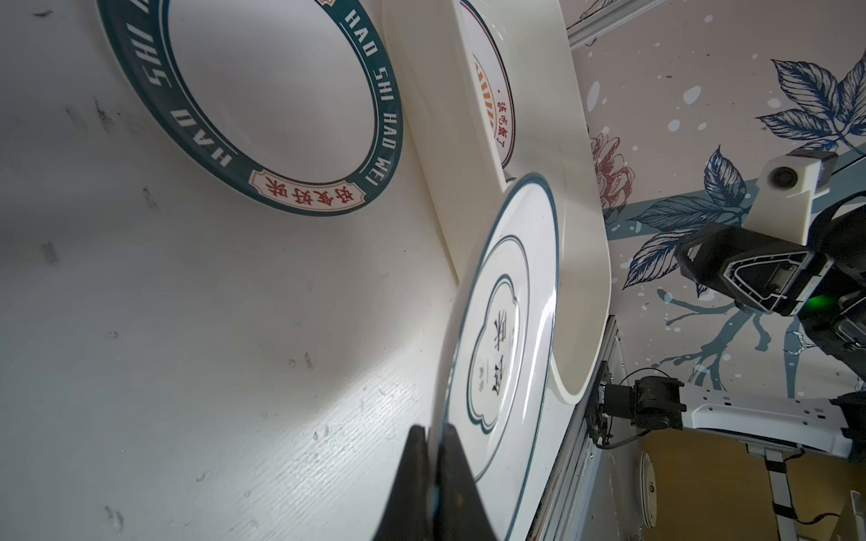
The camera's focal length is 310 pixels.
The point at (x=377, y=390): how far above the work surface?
approx. 0 millimeters
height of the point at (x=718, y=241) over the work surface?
approx. 219 millimeters
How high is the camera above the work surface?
approx. 194 millimeters
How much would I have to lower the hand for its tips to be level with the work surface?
approx. 127 millimeters
